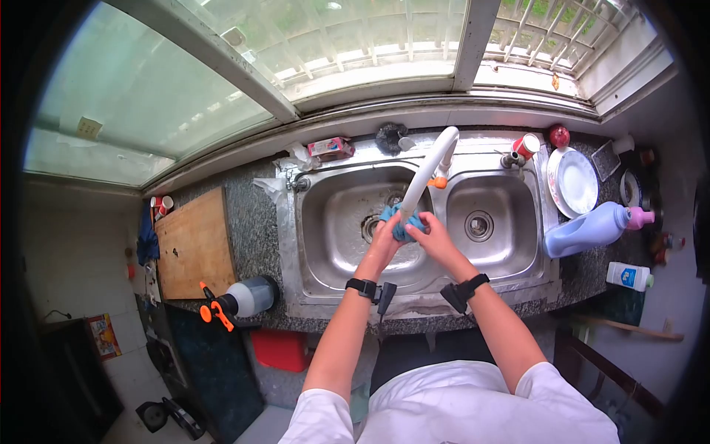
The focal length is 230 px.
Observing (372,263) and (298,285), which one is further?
(298,285)

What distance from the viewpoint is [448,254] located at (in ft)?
1.446

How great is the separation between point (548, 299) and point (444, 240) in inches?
18.05

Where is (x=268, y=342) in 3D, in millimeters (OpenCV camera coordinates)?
(-510, 600, 994)

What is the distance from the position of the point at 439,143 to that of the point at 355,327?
347 mm

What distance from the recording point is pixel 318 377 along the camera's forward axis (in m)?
0.315

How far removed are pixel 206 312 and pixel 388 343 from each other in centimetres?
66.9

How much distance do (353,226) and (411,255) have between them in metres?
0.228

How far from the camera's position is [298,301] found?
2.165 ft

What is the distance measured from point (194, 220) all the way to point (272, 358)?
2.618 feet

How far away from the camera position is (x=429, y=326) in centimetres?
59.1

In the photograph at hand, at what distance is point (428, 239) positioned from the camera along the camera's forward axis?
470mm

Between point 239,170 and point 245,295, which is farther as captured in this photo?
point 239,170

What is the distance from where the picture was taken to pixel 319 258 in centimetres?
76.1

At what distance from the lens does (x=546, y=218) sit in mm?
520

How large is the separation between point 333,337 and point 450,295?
0.828 ft

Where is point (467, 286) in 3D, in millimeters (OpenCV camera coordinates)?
(193, 112, 394)

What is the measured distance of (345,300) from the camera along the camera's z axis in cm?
42.4

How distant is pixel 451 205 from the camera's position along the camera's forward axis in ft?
2.385

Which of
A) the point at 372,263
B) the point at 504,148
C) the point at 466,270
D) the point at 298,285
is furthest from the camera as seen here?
the point at 298,285

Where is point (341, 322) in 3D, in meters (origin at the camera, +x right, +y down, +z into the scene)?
(-0.045, 0.172, 0.385)

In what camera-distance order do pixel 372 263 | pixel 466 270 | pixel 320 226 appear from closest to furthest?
1. pixel 466 270
2. pixel 372 263
3. pixel 320 226
